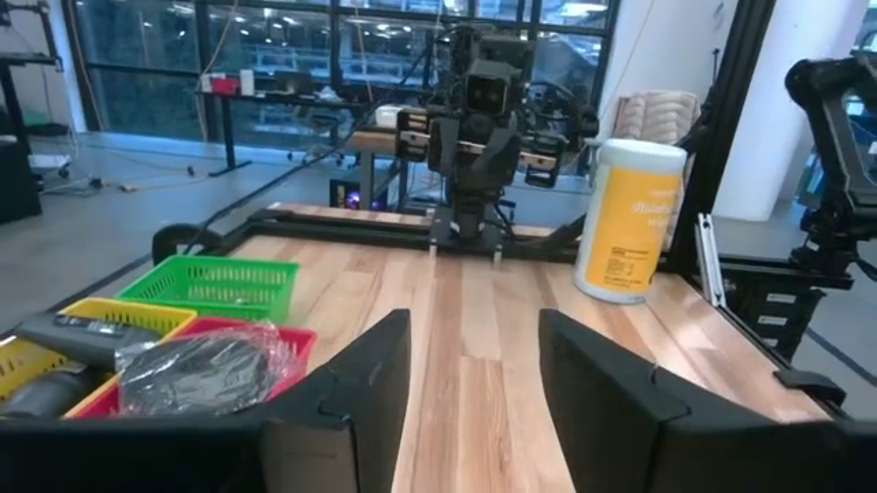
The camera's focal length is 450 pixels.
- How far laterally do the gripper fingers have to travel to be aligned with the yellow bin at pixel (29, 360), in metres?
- Best guess: 0.348 metres to the left.
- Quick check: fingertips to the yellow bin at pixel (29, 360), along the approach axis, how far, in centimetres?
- 20.9 centimetres.
